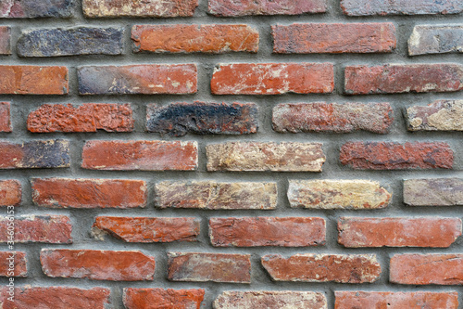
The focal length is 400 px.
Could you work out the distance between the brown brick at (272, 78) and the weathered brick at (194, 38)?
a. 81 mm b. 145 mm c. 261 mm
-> b. 145 mm
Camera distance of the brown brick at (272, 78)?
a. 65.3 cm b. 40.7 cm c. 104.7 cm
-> a. 65.3 cm
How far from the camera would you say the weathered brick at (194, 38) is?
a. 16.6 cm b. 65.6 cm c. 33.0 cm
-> b. 65.6 cm
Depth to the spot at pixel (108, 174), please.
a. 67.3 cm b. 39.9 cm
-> a. 67.3 cm
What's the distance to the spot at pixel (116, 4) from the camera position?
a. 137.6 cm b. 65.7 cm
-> b. 65.7 cm
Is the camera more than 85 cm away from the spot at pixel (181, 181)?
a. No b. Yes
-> a. No
